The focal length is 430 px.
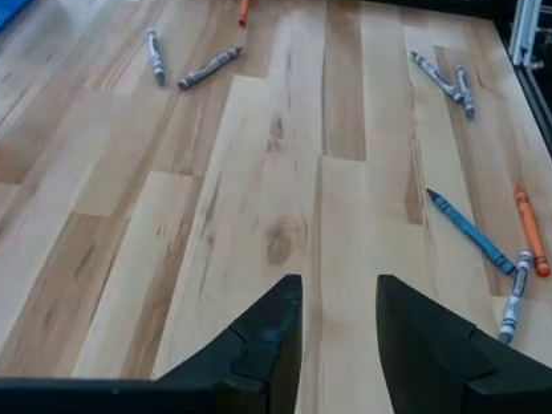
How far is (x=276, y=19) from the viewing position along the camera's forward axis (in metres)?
0.520

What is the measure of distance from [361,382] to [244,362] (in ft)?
0.710

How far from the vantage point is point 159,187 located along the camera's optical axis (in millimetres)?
341

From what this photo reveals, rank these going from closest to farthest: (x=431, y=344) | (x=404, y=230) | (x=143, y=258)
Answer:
(x=431, y=344) → (x=143, y=258) → (x=404, y=230)

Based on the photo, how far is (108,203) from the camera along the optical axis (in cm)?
32.8

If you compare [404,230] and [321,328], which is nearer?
[321,328]

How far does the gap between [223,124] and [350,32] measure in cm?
22.6

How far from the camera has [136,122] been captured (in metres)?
0.387

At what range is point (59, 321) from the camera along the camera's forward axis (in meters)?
0.268

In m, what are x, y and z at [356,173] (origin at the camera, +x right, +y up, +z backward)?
(0.069, 0.029, -0.367)

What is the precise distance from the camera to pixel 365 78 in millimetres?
456

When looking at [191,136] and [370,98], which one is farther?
[370,98]

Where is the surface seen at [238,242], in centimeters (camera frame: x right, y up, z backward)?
(-2.7, -2.6, -31.4)

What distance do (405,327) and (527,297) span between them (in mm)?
273

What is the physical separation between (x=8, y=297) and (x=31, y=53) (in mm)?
273

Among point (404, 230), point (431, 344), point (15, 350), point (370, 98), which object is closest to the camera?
point (431, 344)

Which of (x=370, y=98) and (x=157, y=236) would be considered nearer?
(x=157, y=236)

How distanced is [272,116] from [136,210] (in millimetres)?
156

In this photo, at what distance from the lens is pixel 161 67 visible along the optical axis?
1.421 feet

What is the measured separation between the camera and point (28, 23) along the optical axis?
473 mm

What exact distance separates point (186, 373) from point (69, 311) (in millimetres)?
246

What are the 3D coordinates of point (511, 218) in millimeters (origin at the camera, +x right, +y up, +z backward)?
(197, -9, -345)

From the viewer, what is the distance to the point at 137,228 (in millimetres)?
315
